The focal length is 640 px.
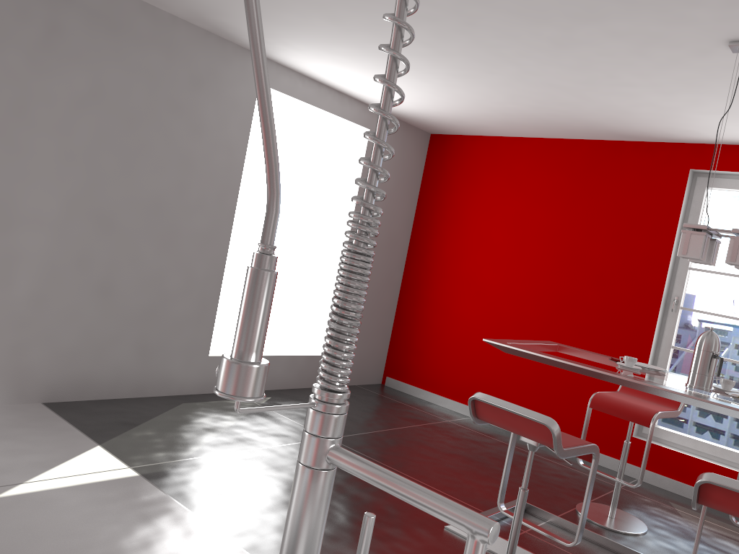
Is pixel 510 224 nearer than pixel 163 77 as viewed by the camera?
No

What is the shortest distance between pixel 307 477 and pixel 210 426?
12.3 feet

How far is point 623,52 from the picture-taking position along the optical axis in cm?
335

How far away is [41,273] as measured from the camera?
3.87 meters

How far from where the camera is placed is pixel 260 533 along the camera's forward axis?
285 centimetres

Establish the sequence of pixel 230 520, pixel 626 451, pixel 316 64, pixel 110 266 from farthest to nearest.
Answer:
pixel 316 64, pixel 110 266, pixel 626 451, pixel 230 520

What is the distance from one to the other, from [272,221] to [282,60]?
459 centimetres

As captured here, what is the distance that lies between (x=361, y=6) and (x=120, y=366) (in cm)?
280

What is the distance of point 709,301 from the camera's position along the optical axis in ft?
15.8

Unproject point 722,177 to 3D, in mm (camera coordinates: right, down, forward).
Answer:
(2671, -750, 4839)

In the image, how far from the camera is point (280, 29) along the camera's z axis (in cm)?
407

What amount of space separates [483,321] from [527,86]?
7.68 feet

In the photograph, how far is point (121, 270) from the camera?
4.25m

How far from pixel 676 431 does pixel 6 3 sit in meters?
5.26

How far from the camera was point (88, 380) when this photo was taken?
4207mm

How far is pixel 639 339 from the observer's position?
5.00 metres

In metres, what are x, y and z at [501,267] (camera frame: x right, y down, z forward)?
(1.20, -0.09, 5.82)

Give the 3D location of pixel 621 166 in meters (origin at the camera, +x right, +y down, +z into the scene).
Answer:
(2.05, -0.90, 5.21)

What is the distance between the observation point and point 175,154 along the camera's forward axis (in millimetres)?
4394

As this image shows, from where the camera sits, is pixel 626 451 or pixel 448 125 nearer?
pixel 626 451

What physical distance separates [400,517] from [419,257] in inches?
135

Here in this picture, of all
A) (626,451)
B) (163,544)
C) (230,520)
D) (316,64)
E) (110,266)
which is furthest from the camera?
(316,64)

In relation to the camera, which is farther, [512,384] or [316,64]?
[512,384]
